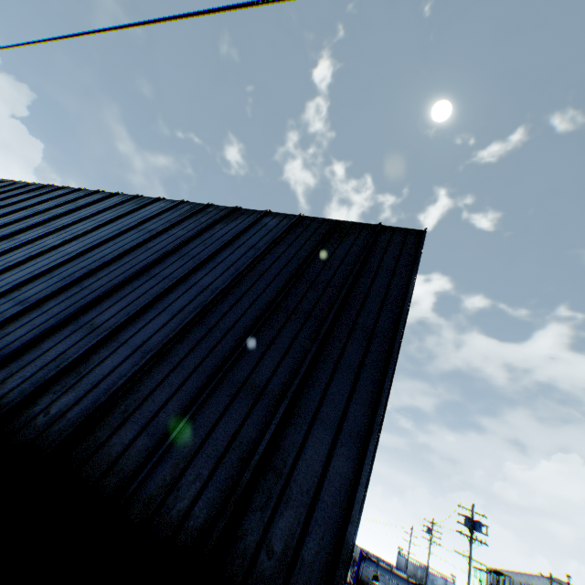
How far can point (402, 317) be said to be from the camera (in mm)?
6148

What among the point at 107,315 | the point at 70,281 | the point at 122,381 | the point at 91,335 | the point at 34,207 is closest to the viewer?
the point at 122,381

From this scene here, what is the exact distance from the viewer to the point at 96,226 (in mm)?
11297

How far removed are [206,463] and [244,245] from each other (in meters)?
6.61

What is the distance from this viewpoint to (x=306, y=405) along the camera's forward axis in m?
4.82

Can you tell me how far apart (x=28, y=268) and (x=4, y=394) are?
550cm

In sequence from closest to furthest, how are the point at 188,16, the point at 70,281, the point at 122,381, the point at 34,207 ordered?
the point at 188,16 < the point at 122,381 < the point at 70,281 < the point at 34,207

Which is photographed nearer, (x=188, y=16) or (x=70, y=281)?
(x=188, y=16)

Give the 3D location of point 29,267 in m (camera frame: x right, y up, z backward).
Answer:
(-8.31, 0.79, -9.25)

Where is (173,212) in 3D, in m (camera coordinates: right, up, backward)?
(-4.99, 3.34, -12.23)

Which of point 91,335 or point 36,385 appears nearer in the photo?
point 36,385

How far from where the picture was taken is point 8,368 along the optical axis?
232 inches

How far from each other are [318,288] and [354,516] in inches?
188

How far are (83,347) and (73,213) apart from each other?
972 cm

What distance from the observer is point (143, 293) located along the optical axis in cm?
768

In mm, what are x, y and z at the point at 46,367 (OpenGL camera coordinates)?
(-4931, -1510, -5855)

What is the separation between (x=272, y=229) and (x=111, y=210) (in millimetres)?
7920

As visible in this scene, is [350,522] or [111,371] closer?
[350,522]

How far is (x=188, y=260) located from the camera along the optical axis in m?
8.95

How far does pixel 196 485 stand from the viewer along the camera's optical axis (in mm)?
3984

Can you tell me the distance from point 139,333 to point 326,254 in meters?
5.32

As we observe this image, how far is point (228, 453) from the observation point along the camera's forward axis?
14.1ft

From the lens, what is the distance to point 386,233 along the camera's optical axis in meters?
9.46
